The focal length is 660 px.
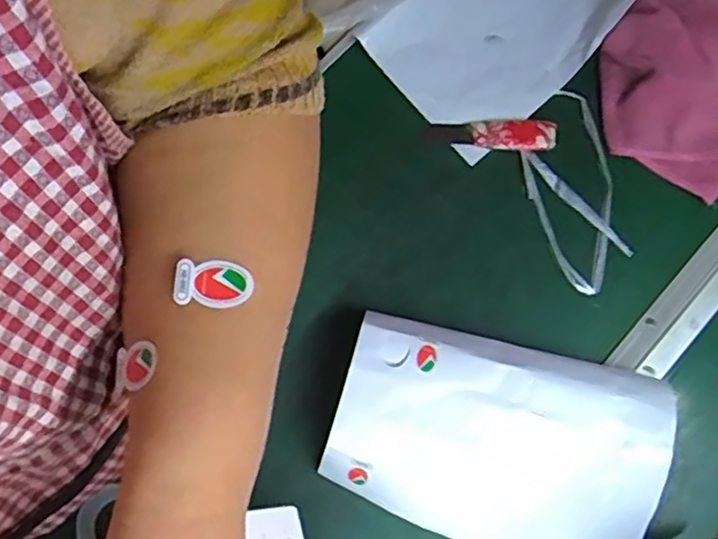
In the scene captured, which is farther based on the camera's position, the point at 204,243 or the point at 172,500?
the point at 204,243

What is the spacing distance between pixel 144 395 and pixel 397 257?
314 mm

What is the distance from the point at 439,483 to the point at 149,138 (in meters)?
0.318

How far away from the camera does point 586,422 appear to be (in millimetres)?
459

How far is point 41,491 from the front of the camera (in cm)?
34.5

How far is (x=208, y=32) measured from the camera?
254 mm

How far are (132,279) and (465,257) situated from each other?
0.321 metres

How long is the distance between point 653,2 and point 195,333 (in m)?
0.482

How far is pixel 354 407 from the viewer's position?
0.455 meters

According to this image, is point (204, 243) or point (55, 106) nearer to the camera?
point (55, 106)

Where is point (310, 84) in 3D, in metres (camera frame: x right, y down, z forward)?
(-0.022, -0.084, 0.296)

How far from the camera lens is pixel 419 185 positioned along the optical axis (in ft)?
1.784

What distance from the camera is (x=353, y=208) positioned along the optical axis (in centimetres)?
54.0

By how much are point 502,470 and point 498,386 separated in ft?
0.197

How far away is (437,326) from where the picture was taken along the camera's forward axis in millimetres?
498

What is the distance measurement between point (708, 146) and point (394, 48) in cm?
27.3

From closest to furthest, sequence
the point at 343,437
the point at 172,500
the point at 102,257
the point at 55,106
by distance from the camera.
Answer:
1. the point at 55,106
2. the point at 172,500
3. the point at 102,257
4. the point at 343,437

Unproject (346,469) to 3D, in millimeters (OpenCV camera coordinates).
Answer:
(-9, 141, 466)

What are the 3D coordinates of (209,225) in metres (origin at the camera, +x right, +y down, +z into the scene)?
(-0.061, -0.018, 0.266)

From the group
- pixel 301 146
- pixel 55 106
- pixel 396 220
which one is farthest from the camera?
pixel 396 220

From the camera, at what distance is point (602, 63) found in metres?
0.557

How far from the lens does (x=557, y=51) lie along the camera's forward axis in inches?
22.10

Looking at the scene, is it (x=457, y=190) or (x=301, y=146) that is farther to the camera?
(x=457, y=190)
